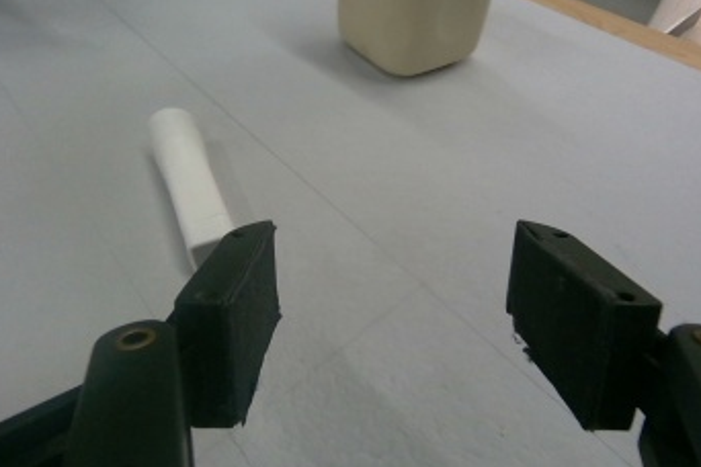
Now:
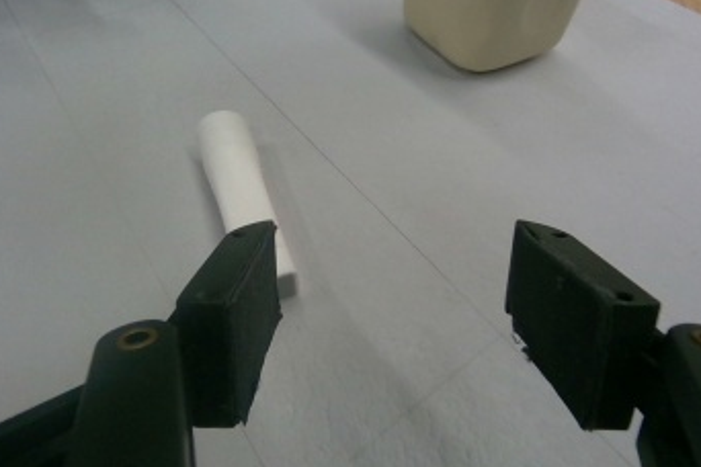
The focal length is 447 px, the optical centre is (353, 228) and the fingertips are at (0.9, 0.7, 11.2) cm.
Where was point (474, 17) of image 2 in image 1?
[396, 26]
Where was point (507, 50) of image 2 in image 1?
[429, 55]
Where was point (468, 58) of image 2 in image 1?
[395, 63]
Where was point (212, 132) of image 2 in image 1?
[162, 126]
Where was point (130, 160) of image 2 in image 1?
[87, 160]
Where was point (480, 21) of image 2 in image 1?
[401, 30]
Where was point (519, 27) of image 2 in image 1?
[436, 34]
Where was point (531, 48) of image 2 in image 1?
[451, 54]
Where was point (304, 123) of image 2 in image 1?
[249, 123]
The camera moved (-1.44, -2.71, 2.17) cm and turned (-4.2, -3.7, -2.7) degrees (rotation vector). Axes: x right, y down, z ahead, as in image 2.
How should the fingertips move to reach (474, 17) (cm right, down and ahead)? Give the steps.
Same point in image 1: (396, 26)
Lens distortion: small
Without the rotation = (396, 26) rotated by (4.2, 3.7, 2.7) degrees = (438, -14)
Parallax in x = 438 - 474 = -36 px
Pixels from centre = 438 - 353 = 85 px
Depth = (focal length × move right - pixels from centre × move ahead) / parallax = (447 × (-1.44) - 85 × 2.17) / (-36) = (-643.68 - 184.45) / (-36) = -828.13 / (-36) = 23.0 cm
Right of the camera ≈ 6.3 cm
Down from the camera ≈ -11.0 cm
From the fingertips = (right, down, depth) - fingertips = (6.3, -11.0, 23.0) - (0.9, 0.7, 11.2) = (5.4, -11.7, 11.8) cm
Is that point where the fingertips would close? no
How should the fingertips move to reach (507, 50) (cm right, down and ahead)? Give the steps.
Same point in image 1: (429, 55)
Lens distortion: small
Without the rotation = (429, 55) rotated by (4.2, 3.7, 2.7) degrees = (471, 18)
Parallax in x = 471 - 507 = -36 px
Pixels from centre = 471 - 353 = 118 px
Depth = (focal length × move right - pixels from centre × move ahead) / parallax = (447 × (-1.44) - 118 × 2.17) / (-36) = (-643.68 - 256.06) / (-36) = -899.74 / (-36) = 25.0 cm
Right of the camera = (x - centre x) × depth / focal length = (507 - 353) × 25.0 / 447 = 8.6 cm
Down from the camera = (y - centre y) × depth / focal length = (50 - 228) × 25.0 / 447 = -10.0 cm
From the fingertips = (right, down, depth) - fingertips = (8.6, -10.0, 25.0) - (0.9, 0.7, 11.2) = (7.7, -10.7, 13.8) cm
Is that point where the fingertips would close? no
